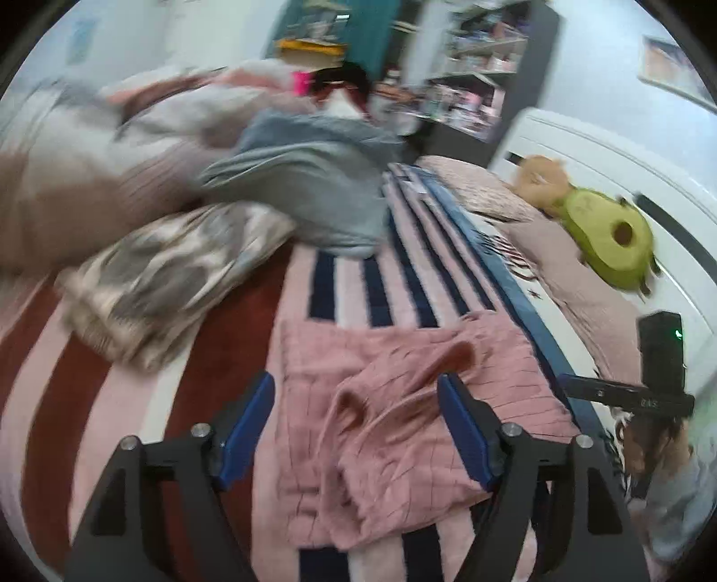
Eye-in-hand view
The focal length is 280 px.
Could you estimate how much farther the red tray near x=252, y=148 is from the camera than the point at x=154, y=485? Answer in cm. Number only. red tray not found
